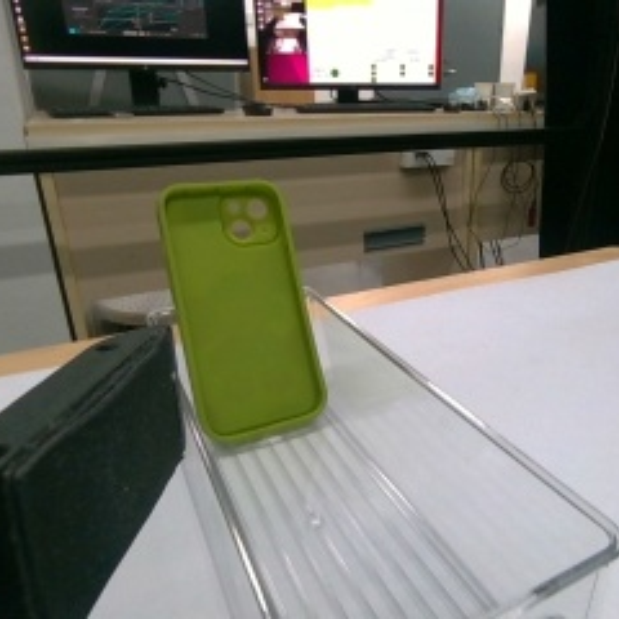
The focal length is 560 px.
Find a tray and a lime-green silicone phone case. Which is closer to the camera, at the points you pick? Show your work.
Tray: at (398, 519), depth ≈ 26.9 cm
Lime-green silicone phone case: at (243, 315), depth ≈ 33.8 cm
Comparison: 26.9 < 33.8
Answer: tray
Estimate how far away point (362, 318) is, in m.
0.508
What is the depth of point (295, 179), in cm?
151.7
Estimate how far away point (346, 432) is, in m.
0.334
